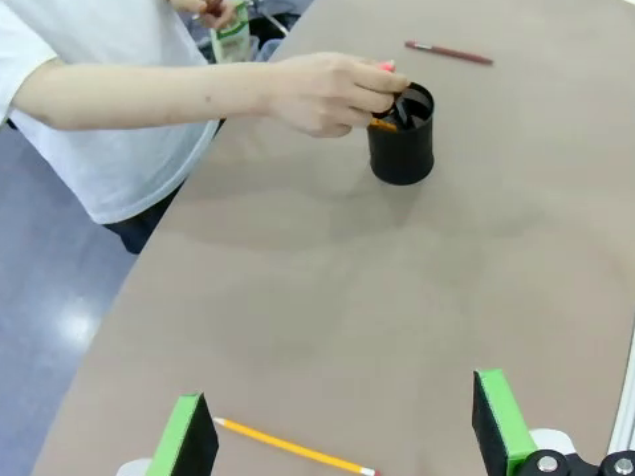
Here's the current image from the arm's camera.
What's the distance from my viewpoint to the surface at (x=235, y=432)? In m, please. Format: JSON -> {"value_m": 0.477}
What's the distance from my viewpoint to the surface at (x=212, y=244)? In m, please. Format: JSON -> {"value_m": 0.602}
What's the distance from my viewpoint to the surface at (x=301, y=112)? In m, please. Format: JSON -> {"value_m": 0.467}
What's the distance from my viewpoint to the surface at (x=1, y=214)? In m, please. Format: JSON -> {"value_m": 2.139}
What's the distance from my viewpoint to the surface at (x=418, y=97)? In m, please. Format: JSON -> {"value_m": 0.545}
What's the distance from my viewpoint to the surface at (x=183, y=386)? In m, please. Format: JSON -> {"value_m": 0.515}
